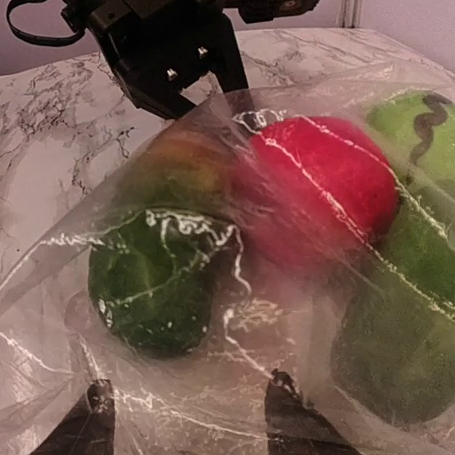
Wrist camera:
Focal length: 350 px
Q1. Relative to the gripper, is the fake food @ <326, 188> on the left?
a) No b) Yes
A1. a

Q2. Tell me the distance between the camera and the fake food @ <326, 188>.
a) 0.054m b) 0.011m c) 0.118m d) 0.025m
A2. c

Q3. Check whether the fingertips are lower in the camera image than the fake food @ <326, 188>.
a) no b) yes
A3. b

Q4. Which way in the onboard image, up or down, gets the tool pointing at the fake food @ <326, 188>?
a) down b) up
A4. b

